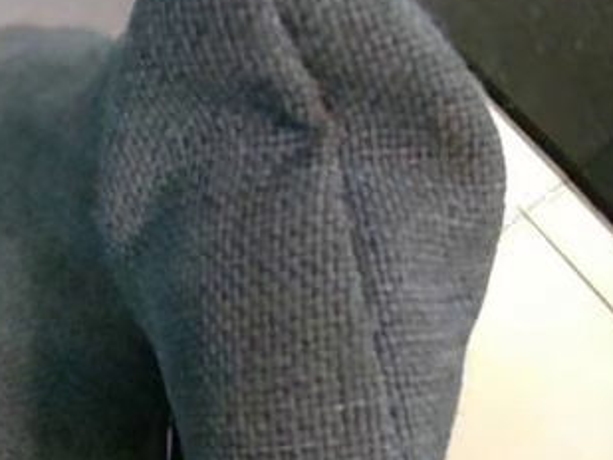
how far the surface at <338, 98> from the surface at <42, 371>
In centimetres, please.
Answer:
5.7
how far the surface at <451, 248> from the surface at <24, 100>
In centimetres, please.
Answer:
7.7
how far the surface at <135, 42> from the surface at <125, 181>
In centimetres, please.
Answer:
1.4
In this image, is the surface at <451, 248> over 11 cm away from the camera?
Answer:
no
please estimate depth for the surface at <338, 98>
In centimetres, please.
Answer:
7.6
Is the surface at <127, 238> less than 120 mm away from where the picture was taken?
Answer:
yes
